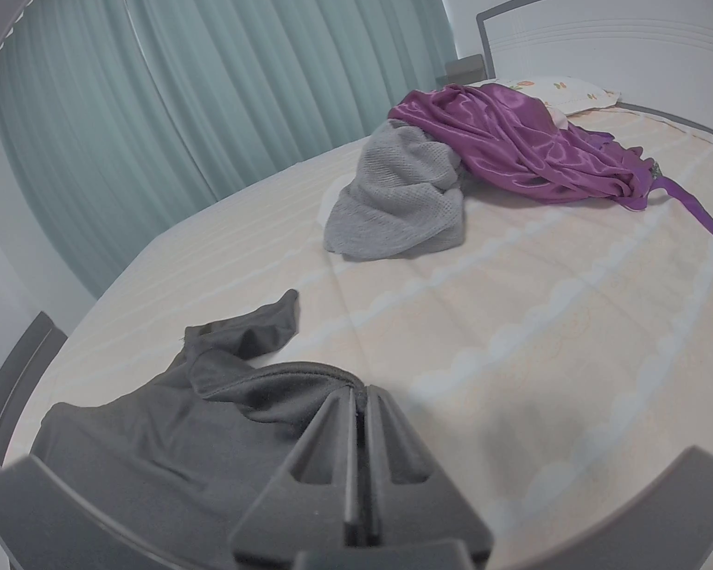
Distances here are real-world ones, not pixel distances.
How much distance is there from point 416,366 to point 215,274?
0.340 m

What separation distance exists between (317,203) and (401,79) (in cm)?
128.0

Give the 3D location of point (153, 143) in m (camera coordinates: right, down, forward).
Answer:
(-1.205, -0.814, 1.001)

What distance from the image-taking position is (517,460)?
8.6cm

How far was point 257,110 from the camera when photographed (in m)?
1.052

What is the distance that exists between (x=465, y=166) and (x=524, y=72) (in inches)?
41.62

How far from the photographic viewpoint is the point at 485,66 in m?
0.829

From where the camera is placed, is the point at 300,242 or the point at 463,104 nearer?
the point at 463,104

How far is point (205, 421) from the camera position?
5.52 inches

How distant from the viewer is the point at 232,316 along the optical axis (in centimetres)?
24.5

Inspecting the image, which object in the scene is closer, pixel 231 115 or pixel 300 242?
pixel 300 242

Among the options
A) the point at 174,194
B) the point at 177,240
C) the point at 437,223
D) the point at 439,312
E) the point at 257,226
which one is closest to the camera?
the point at 439,312

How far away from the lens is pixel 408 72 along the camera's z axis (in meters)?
1.085

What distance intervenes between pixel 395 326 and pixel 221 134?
148.6 cm

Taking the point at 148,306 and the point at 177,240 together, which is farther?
the point at 177,240

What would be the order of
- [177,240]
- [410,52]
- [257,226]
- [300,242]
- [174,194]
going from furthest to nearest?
[174,194] > [410,52] > [177,240] > [257,226] > [300,242]

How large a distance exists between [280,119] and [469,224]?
1335 millimetres

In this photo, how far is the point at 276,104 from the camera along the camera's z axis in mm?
1054

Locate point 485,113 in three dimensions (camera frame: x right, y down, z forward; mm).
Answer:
(136, -176, 195)

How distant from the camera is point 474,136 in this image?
19.5cm

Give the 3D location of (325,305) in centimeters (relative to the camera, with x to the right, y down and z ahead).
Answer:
(-2.8, 1.8, 21.1)

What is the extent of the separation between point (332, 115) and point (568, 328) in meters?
1.443

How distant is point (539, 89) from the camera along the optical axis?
419mm
